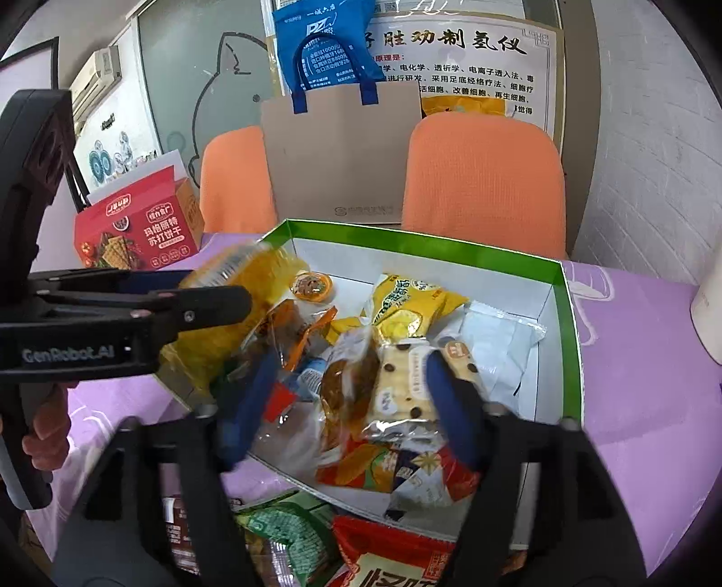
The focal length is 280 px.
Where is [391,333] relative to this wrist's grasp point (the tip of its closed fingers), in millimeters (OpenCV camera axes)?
(25, -7, 42)

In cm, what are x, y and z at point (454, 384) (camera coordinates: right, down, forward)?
(3.6, 3.4, 8.7)

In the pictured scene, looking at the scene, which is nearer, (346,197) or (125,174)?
(125,174)

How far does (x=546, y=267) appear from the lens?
0.584 ft

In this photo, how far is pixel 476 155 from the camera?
44.2 centimetres

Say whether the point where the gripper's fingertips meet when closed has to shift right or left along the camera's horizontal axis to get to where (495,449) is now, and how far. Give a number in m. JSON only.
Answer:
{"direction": "right", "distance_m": 0.037}

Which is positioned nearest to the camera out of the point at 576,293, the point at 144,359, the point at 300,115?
the point at 144,359

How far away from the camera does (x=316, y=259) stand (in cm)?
28.9

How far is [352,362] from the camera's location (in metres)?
0.142

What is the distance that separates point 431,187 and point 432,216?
5.7 cm

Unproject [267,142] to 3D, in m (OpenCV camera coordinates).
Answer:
(-0.206, -0.365, 0.617)

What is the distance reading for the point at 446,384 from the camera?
0.090 meters

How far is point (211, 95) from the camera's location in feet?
2.677

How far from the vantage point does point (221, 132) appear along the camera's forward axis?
924mm

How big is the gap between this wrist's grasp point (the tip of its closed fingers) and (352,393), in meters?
0.018

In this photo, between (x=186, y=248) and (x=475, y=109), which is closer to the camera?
(x=186, y=248)

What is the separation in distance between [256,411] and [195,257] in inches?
14.39

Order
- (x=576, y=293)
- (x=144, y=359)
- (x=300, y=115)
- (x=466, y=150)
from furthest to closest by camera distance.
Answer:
(x=300, y=115)
(x=466, y=150)
(x=576, y=293)
(x=144, y=359)

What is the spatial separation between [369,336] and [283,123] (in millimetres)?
623

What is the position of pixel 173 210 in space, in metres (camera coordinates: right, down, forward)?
(-0.251, -0.109, 0.331)

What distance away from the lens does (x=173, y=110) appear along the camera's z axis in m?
0.892

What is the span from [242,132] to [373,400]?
839 millimetres

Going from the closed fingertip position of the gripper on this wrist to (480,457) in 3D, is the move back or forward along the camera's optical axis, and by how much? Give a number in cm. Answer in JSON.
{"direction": "back", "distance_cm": 7.0}

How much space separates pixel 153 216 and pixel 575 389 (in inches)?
19.08

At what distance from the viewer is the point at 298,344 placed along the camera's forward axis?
7.52 inches

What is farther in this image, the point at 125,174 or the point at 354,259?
the point at 125,174

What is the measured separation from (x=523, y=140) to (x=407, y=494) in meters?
0.573
